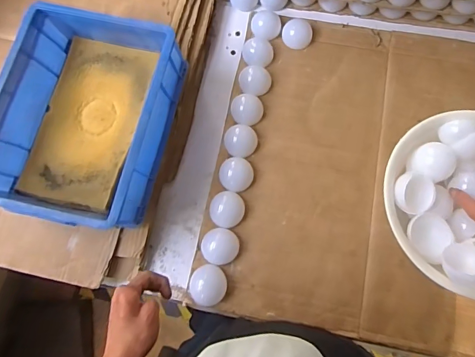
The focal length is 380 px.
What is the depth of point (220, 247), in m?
0.678
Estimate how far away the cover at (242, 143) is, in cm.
75.0
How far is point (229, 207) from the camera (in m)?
0.702
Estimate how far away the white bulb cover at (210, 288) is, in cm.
68.1
